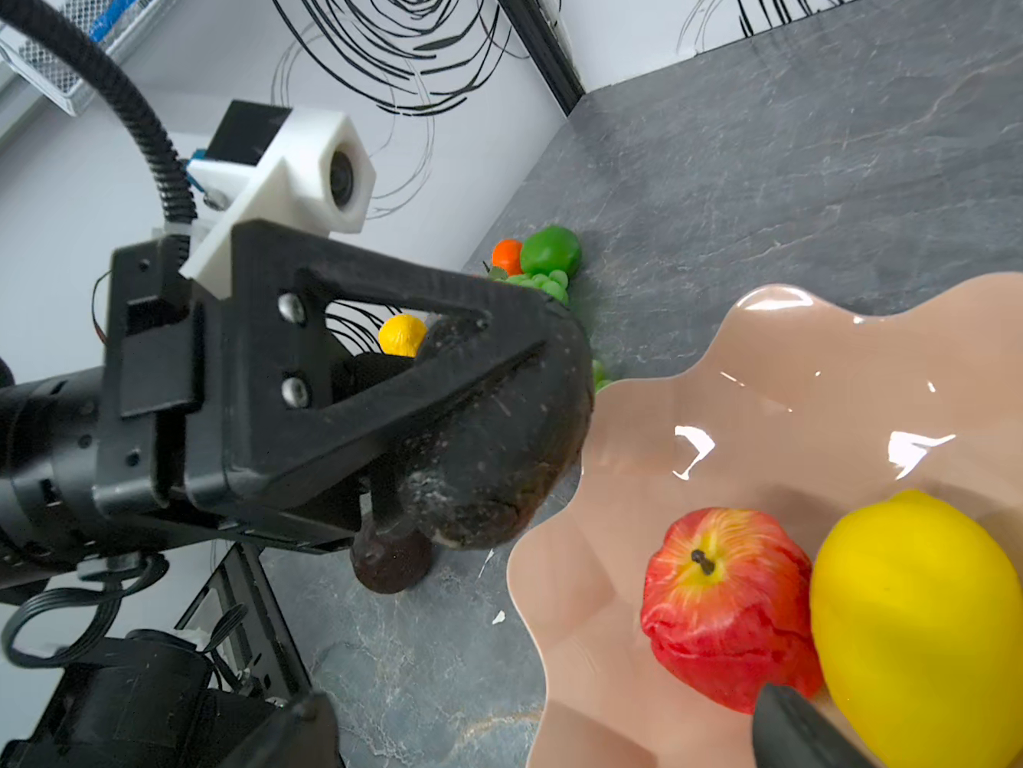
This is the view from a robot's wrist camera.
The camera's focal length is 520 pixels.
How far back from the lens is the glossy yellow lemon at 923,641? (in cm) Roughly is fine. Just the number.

15

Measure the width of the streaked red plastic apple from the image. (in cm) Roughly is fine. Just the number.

6

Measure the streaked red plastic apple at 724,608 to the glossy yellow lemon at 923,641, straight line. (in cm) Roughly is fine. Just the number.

6

